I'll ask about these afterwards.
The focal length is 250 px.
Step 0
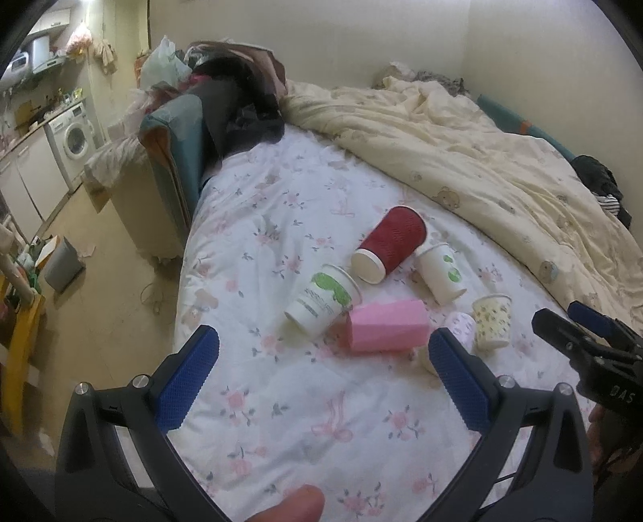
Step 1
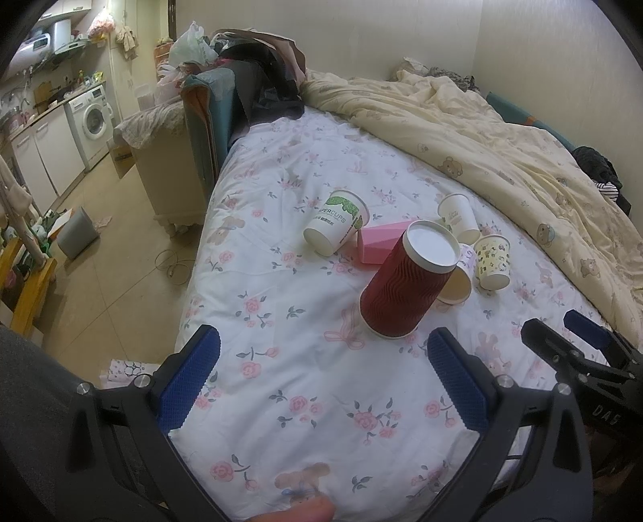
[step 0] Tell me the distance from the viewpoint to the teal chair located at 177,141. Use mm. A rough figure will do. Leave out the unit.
352
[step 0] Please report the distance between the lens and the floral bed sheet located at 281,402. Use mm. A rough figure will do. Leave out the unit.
246
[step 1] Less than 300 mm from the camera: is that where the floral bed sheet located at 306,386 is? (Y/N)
Y.
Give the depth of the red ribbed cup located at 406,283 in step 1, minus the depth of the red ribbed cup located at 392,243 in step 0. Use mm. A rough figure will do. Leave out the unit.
-144
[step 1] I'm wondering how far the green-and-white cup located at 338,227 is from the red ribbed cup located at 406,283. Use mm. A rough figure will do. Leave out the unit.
135
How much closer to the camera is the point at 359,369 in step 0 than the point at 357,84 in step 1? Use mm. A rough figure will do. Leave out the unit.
793
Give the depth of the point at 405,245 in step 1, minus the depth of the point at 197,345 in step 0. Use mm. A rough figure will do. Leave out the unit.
123
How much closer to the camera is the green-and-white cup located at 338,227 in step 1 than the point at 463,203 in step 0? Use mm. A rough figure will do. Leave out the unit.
148
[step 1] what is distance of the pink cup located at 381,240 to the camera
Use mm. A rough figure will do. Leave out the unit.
323
